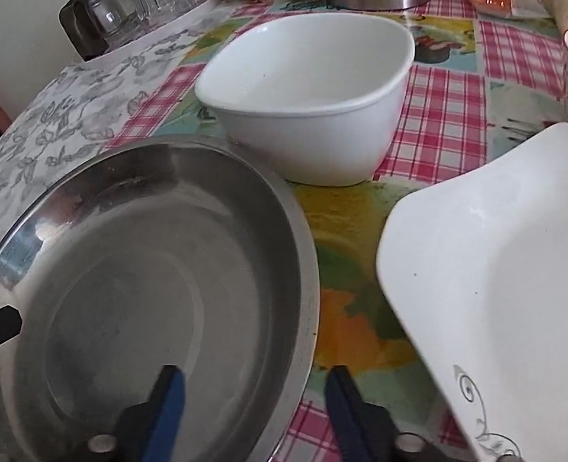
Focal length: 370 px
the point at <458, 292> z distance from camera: 13.3 cm
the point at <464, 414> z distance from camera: 9.7 cm
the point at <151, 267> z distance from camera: 19.4 cm
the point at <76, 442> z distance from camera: 13.9 cm
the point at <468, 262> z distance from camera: 14.0 cm
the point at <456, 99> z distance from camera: 22.0 cm
